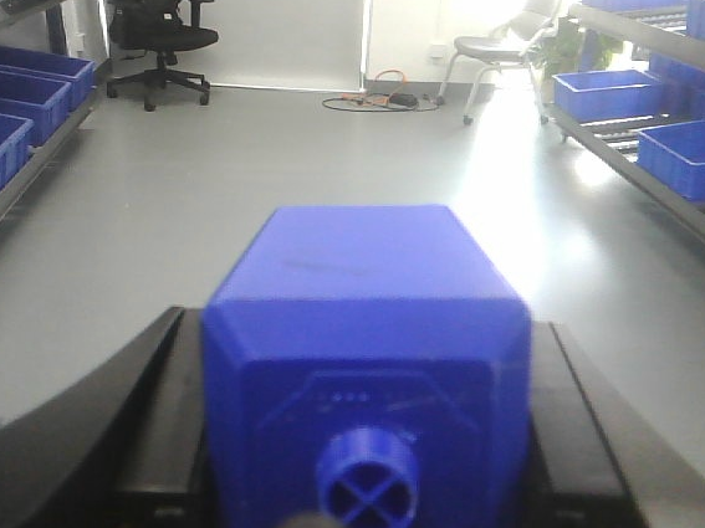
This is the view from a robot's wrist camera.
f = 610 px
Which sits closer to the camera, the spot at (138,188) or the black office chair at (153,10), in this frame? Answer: the spot at (138,188)
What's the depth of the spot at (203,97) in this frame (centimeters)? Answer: about 351.4 centimeters
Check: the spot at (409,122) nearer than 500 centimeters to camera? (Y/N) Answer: Y
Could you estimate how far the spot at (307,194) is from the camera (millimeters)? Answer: about 2517 millimeters
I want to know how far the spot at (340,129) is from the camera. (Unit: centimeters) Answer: about 324.0 centimeters
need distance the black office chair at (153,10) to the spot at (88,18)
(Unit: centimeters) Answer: about 36.1 centimeters
